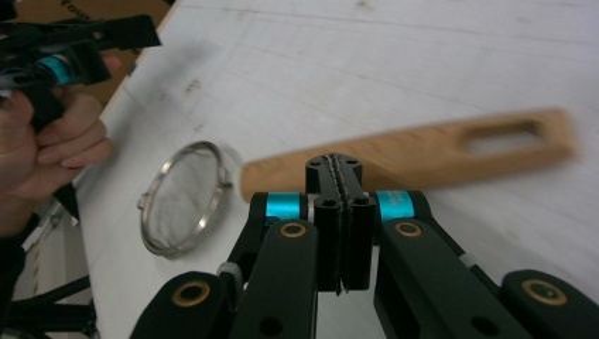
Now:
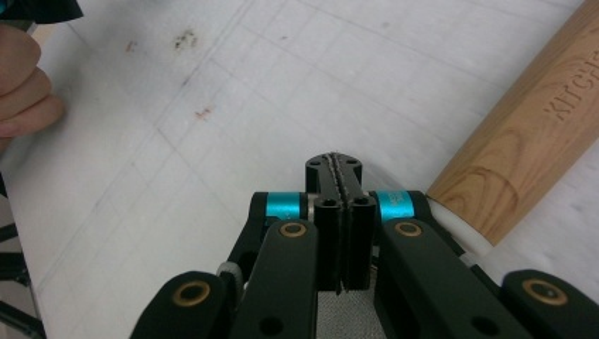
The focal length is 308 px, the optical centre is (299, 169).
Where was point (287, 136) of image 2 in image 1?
[244, 131]
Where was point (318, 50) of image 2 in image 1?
[266, 74]
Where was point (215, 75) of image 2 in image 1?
[208, 104]
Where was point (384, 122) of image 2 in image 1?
[298, 108]
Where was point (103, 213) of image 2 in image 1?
[135, 210]
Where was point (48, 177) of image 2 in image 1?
[104, 195]
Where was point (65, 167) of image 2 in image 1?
[115, 186]
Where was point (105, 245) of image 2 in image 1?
[133, 230]
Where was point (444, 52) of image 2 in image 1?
[332, 58]
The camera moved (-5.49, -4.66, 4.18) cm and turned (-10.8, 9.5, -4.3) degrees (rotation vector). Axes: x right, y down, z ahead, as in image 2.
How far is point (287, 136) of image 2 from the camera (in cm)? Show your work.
Match in image 1: (244, 131)
Lens distortion: small
With the camera's turn undone = (244, 131) rotated by (10.8, -9.5, 4.3) degrees = (191, 60)
Parallax in x = 191 − 287 = -96 px
Pixels from centre = 191 − 299 = -108 px
Depth = (focal length × move right − pixels from centre × move ahead) / parallax = (308 × (-5.49) − (-108) × 4.18) / (-96) = (-1690.92 − (-451.44)) / (-96) = -1239.48 / (-96) = 12.9 cm
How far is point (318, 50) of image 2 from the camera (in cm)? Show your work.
Match in image 1: (266, 74)
Lens distortion: small
With the camera's turn undone = (266, 74) rotated by (10.8, -9.5, 4.3) degrees = (218, -3)
Parallax in x = 218 − 318 = -100 px
Pixels from centre = 218 − 299 = -81 px
Depth = (focal length × move right − pixels from centre × move ahead) / parallax = (308 × (-5.49) − (-81) × 4.18) / (-100) = (-1690.92 − (-338.58)) / (-100) = -1352.34 / (-100) = 13.5 cm
